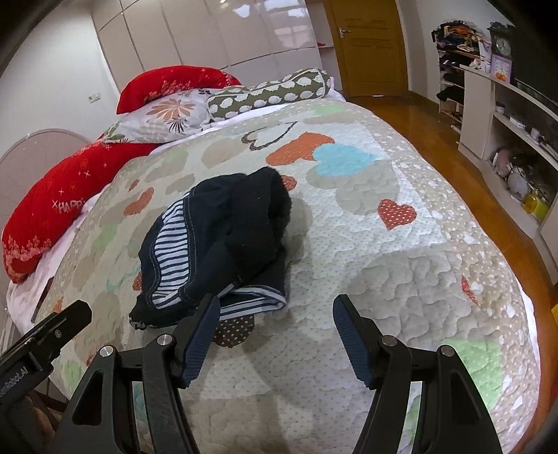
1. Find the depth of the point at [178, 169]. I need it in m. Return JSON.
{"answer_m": 0.432}
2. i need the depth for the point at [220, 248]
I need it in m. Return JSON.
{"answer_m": 0.149}
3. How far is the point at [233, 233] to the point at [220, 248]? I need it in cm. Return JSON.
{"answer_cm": 1.6}
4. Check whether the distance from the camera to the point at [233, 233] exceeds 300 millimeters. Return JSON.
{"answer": false}
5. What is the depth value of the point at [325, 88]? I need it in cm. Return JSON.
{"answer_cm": 53.6}
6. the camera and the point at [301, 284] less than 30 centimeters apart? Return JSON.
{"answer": true}
